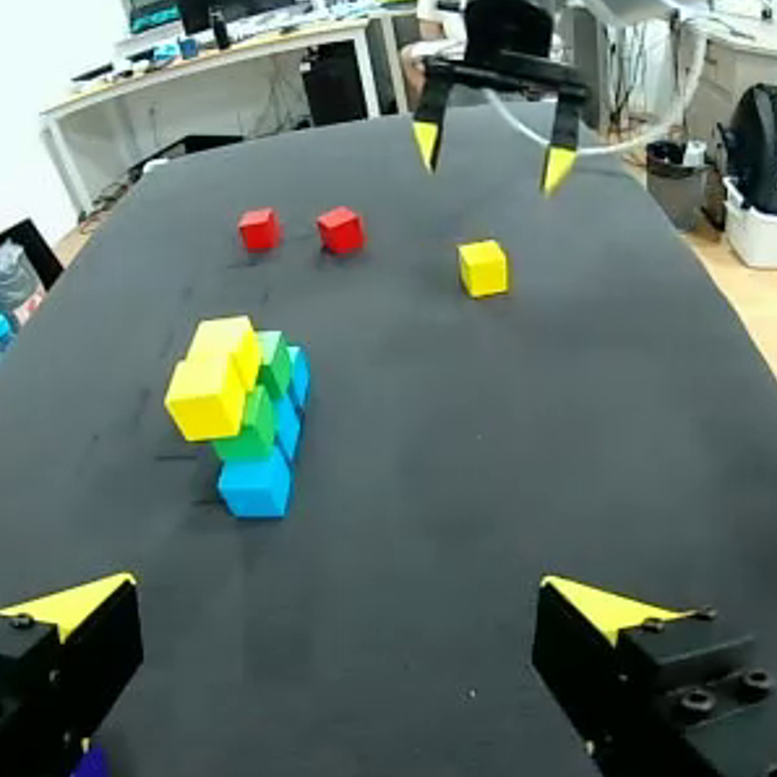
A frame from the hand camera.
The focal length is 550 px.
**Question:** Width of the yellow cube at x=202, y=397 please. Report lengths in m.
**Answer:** 0.039 metres

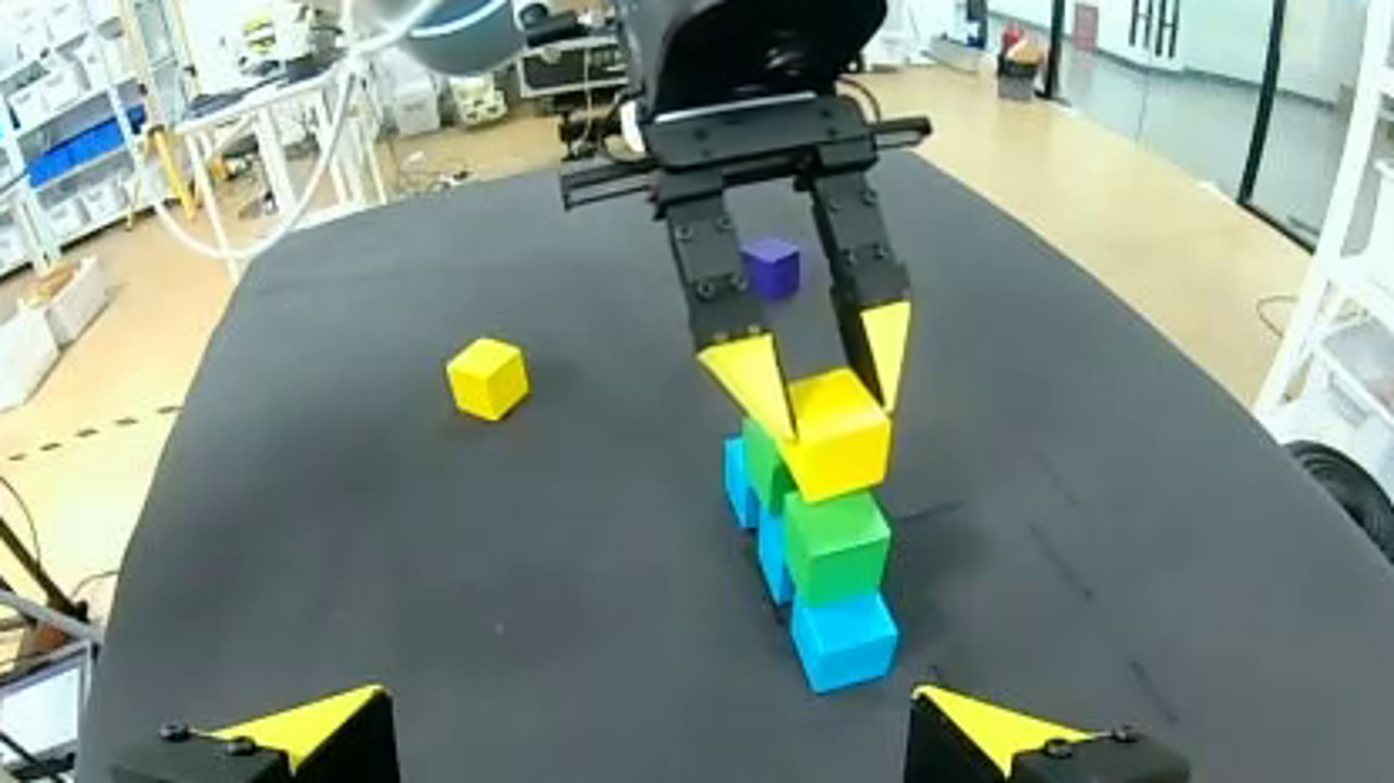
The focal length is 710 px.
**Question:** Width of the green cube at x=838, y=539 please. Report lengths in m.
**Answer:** 0.034 metres

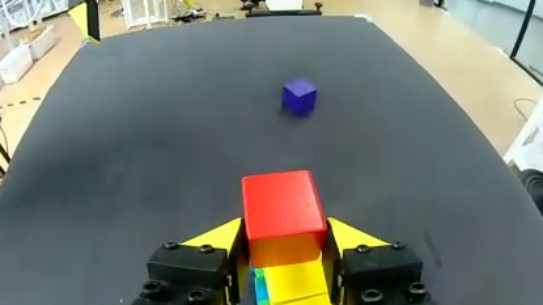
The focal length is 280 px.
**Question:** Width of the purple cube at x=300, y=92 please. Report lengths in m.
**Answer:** 0.040 metres

